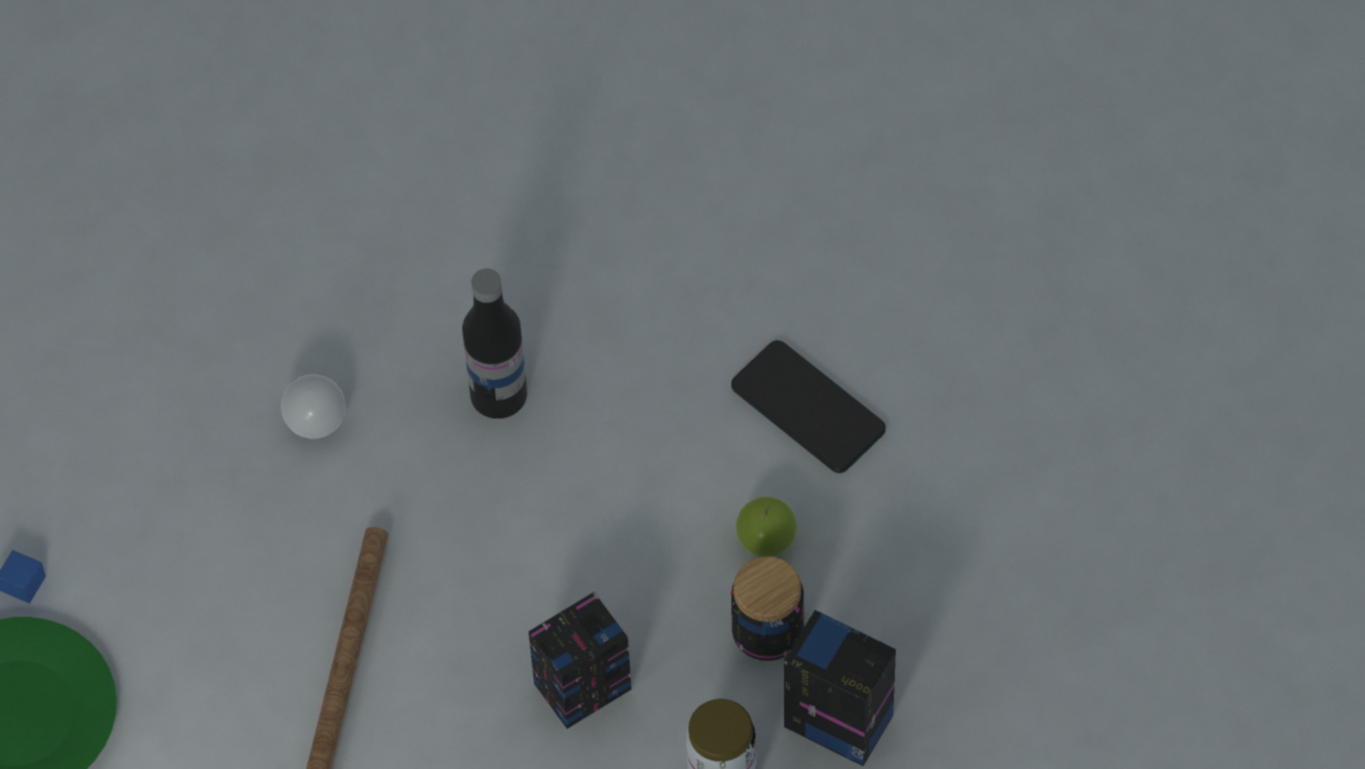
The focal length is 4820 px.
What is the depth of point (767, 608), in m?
4.794
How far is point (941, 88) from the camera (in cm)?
521.1
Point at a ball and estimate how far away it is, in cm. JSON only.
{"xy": [313, 406], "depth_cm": 496.2}
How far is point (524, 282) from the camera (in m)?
5.102
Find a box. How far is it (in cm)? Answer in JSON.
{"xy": [580, 660], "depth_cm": 474.9}
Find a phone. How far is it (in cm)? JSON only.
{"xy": [808, 406], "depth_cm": 501.2}
